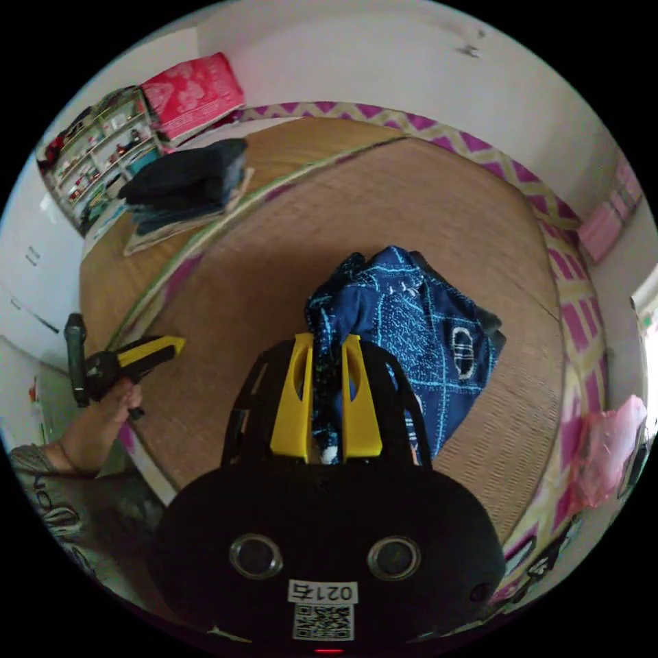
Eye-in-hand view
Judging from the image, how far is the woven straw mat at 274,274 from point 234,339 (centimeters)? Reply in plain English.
Around 13.9 centimeters.
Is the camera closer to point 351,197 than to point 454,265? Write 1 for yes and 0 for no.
0
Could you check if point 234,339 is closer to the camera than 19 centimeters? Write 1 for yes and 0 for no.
0
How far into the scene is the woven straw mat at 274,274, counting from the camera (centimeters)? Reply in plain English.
I'd estimate 34.1 centimeters.
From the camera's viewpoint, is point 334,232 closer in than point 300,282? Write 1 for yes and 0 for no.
0
